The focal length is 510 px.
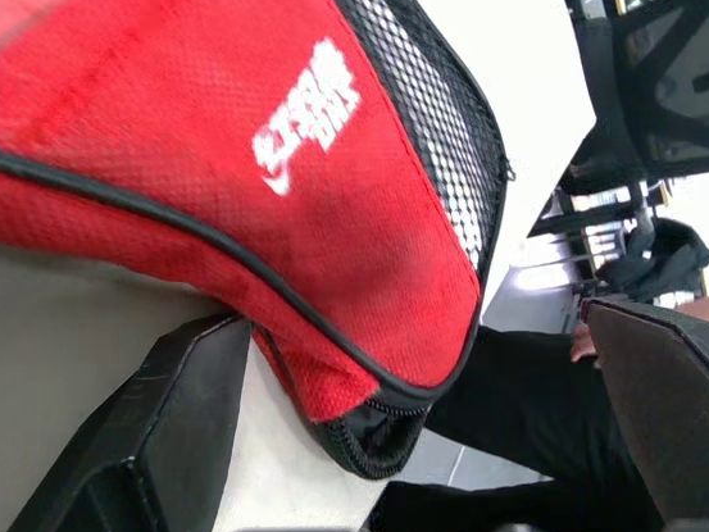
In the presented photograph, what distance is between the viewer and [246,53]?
0.301ft

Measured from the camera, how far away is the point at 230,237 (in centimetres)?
8.0

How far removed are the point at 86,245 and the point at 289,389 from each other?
0.061 m

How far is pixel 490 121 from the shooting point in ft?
0.743

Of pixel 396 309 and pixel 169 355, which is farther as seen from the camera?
pixel 396 309

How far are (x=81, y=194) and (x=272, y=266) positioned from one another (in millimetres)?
34

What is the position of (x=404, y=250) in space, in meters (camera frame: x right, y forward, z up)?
(0.013, 0.132, 0.004)

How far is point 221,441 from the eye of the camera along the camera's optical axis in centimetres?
8.2

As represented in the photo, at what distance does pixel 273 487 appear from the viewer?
11.2cm

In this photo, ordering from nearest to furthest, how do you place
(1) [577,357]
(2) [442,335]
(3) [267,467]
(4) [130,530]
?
(4) [130,530]
(3) [267,467]
(2) [442,335]
(1) [577,357]

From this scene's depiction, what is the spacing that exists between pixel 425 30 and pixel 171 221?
0.152 m

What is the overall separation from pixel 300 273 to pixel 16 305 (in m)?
0.046

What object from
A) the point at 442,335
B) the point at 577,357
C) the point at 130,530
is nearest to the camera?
the point at 130,530

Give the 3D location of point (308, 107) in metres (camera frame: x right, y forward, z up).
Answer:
(-0.010, 0.105, 0.033)

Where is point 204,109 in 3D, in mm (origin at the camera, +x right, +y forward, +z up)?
(-24, 81, 25)

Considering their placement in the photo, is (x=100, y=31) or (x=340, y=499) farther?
(x=340, y=499)

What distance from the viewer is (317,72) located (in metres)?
0.110

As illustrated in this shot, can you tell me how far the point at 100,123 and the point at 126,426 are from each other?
40 mm

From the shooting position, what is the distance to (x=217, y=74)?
0.279ft

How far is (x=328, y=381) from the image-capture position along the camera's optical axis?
10.9 cm

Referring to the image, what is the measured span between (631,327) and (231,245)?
6.9 centimetres

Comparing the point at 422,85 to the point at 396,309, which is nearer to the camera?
the point at 396,309

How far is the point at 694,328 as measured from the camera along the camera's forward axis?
7.5cm
